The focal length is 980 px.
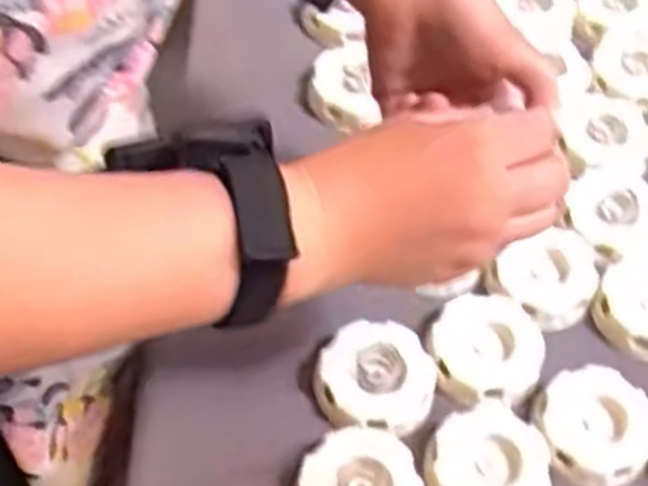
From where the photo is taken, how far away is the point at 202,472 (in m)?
0.495

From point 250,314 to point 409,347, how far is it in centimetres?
17.1

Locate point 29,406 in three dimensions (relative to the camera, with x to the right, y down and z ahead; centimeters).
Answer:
(-14.0, 7.8, 46.5)

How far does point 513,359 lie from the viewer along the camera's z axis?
1.743 ft

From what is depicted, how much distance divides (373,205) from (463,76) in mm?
130

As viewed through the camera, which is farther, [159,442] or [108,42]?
[159,442]

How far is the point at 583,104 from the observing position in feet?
2.128

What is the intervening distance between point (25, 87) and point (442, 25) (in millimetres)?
222

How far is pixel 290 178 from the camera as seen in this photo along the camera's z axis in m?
0.376

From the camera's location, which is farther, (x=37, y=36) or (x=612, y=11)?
(x=612, y=11)

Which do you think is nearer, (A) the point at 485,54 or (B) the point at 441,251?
(B) the point at 441,251

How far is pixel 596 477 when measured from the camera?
49.8 cm

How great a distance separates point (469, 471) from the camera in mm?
490

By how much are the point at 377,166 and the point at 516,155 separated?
5.9cm

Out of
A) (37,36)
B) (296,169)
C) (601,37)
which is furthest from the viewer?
(601,37)

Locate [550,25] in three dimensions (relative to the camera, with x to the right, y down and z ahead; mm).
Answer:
(160, -153, 693)

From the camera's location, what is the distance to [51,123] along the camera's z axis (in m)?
0.325

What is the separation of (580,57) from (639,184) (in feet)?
0.408

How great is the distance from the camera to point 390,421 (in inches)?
19.87

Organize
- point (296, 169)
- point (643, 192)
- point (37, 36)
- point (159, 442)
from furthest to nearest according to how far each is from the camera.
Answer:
point (643, 192) > point (159, 442) > point (296, 169) > point (37, 36)

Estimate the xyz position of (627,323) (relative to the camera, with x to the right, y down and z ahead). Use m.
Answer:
(0.173, 0.046, 0.552)

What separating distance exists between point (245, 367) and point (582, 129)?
0.273 m

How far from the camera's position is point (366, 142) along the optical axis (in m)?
0.383
